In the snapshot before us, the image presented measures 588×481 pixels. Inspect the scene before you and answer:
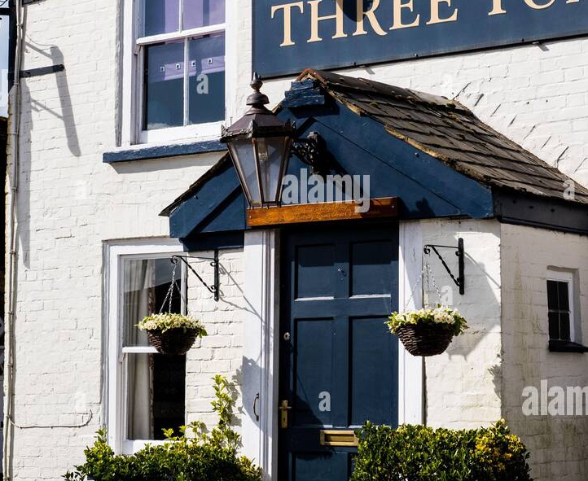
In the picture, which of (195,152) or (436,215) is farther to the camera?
(195,152)

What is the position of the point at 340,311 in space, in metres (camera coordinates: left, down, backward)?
(-0.33, 0.51, -9.14)

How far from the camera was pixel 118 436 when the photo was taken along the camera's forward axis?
11.7 metres

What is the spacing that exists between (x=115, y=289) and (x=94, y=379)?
0.85 m

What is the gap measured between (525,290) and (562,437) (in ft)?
3.62

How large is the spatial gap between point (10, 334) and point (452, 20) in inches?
211

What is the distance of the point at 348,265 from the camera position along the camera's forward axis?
9136mm

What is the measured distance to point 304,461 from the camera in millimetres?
9172

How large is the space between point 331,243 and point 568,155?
82.3 inches

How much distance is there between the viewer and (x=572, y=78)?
9892mm

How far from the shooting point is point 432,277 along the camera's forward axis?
28.4 feet

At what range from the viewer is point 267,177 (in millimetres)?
9098

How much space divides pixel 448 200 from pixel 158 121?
4396 millimetres

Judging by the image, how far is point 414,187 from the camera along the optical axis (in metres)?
8.69

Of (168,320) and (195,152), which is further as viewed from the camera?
(195,152)

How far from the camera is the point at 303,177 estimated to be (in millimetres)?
9263

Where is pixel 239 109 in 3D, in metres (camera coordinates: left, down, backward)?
(0.48, -1.17, -11.47)

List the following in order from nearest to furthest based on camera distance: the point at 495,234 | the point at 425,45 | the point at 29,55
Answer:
the point at 495,234
the point at 425,45
the point at 29,55

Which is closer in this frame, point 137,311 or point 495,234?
point 495,234

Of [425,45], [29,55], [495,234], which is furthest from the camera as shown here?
[29,55]

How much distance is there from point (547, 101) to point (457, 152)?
150 centimetres

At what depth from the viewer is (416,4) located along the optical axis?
10.6 meters

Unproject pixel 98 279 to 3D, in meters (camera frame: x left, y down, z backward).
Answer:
(1.83, 0.37, -12.05)
